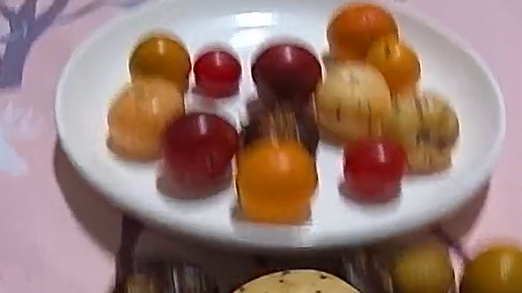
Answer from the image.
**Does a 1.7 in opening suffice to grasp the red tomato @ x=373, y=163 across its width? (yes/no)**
yes

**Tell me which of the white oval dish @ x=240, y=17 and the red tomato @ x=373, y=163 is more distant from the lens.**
the white oval dish

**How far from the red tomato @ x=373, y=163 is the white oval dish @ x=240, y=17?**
approximately 192 mm

